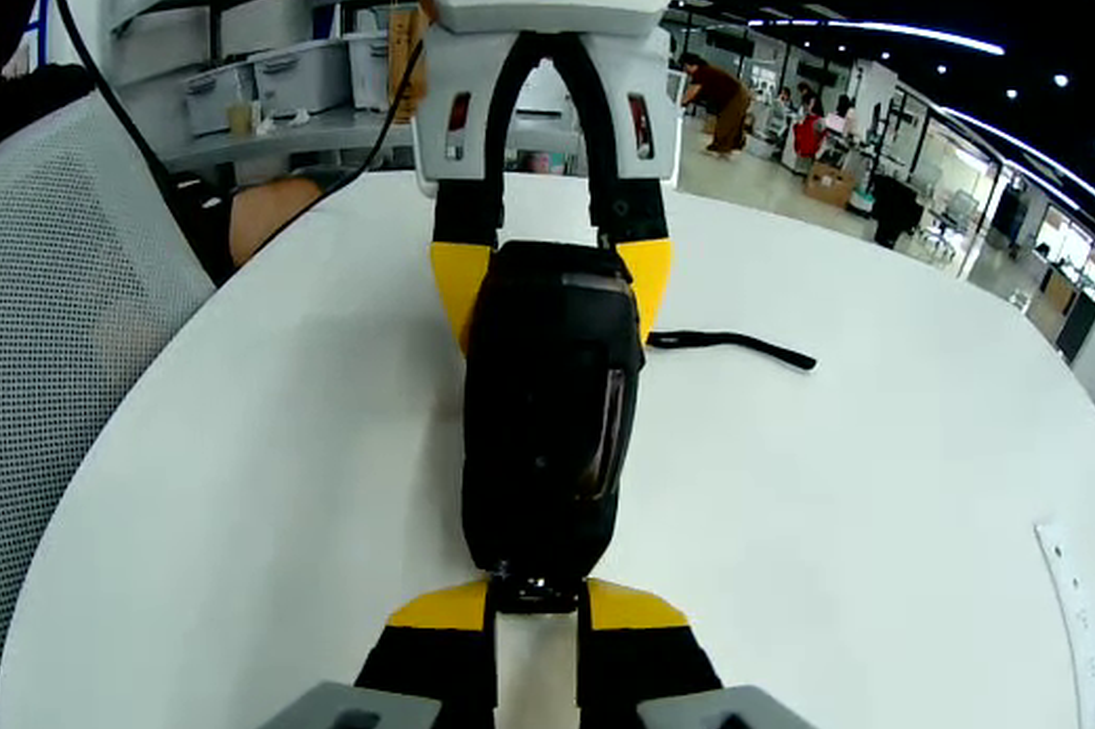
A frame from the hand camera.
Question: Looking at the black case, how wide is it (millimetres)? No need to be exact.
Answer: 41 mm, roughly.

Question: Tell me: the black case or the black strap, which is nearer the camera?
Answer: The black case is closest.

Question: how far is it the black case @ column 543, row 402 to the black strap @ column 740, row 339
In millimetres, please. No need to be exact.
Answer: ~179 mm

